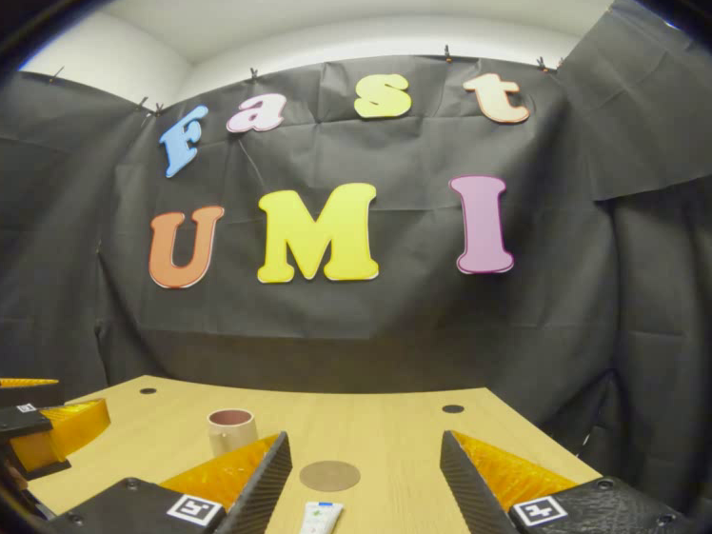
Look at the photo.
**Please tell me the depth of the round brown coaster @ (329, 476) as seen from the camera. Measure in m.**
0.357 metres

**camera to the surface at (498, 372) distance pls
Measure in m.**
0.716 metres

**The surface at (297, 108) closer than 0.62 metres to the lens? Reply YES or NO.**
NO

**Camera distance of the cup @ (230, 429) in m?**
0.360 metres

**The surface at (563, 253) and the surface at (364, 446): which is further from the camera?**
The surface at (563, 253)

